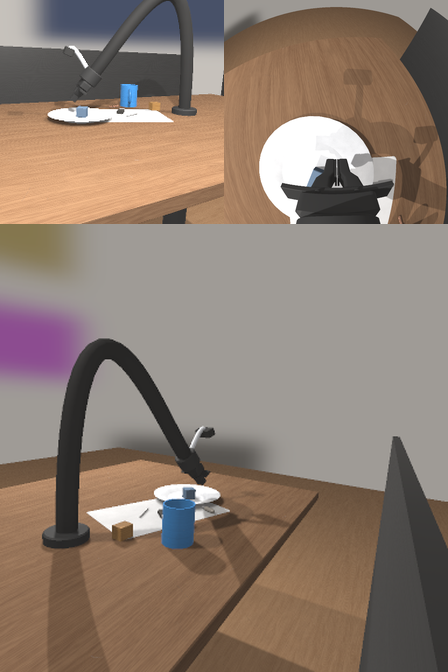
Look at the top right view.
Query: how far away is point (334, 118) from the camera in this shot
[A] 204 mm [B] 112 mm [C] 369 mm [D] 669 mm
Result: A
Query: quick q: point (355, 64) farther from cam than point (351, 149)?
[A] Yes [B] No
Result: A
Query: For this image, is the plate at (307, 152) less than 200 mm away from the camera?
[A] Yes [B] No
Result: A
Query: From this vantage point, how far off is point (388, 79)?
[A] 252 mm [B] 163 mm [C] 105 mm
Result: A
